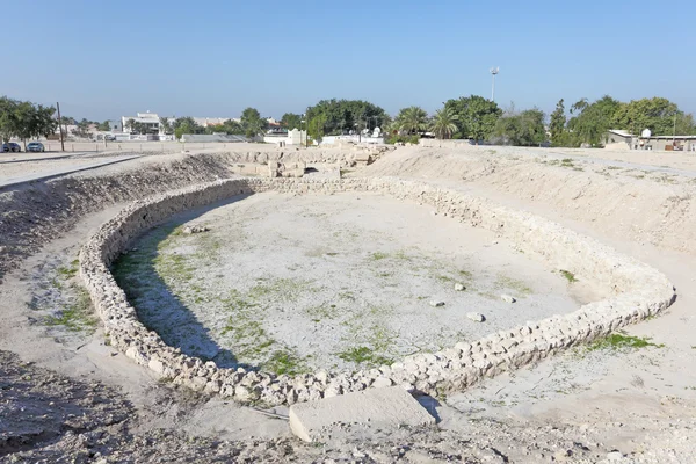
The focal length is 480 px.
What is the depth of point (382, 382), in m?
6.24
